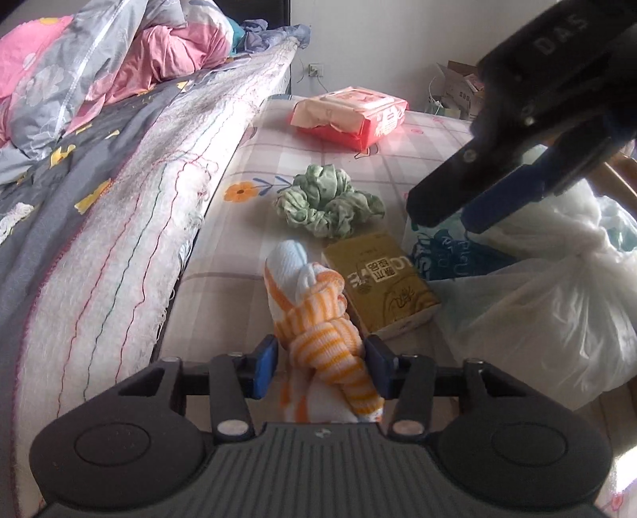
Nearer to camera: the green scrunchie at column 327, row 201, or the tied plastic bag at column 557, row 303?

The tied plastic bag

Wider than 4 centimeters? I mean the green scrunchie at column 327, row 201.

Yep

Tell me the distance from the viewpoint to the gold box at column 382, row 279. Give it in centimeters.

19.1 centimeters

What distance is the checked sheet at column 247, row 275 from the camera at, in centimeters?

22.5 centimeters

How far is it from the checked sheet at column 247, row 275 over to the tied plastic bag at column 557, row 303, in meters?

0.214 meters

